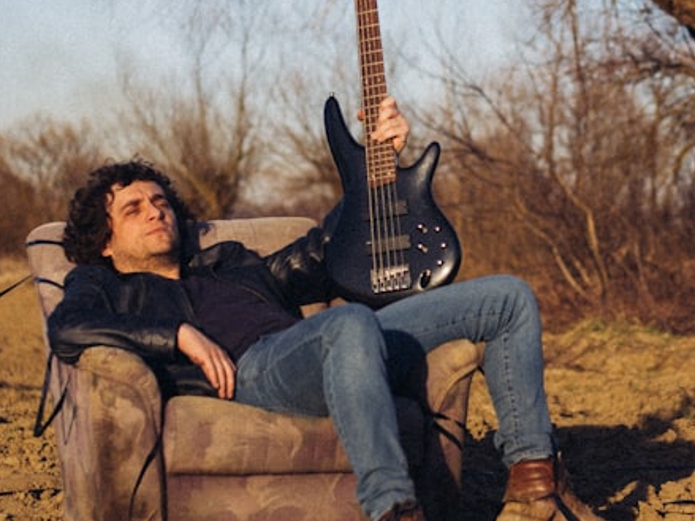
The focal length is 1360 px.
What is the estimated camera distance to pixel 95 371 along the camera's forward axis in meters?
3.87

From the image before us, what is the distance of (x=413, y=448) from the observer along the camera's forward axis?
4.08m

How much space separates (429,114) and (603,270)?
7.08 ft

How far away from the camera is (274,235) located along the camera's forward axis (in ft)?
16.6

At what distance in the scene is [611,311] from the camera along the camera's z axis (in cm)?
1143

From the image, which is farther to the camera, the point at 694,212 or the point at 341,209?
the point at 694,212

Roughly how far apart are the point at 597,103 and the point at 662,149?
2.43 feet

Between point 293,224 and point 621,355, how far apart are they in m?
5.02

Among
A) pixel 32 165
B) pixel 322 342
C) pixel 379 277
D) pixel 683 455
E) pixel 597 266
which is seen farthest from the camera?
pixel 32 165

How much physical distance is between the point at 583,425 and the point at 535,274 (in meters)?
5.83

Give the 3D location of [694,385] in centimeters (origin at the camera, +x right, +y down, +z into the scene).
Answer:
(200, 72, 784)

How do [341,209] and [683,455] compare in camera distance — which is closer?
[341,209]

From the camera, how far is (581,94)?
38.6 ft

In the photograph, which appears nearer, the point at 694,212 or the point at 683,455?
the point at 683,455

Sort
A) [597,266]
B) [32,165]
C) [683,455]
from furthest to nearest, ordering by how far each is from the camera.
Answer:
1. [32,165]
2. [597,266]
3. [683,455]

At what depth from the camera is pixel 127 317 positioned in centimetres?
398

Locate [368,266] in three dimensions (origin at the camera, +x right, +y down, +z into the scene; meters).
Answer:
(0.07, 0.02, 4.59)

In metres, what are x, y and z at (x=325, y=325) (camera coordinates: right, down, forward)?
(-0.06, 0.18, 3.89)

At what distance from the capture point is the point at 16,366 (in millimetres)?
10438

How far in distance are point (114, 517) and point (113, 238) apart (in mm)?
1047

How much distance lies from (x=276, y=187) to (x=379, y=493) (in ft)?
69.8

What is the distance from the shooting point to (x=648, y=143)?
11856 mm

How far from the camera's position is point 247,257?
4.74m
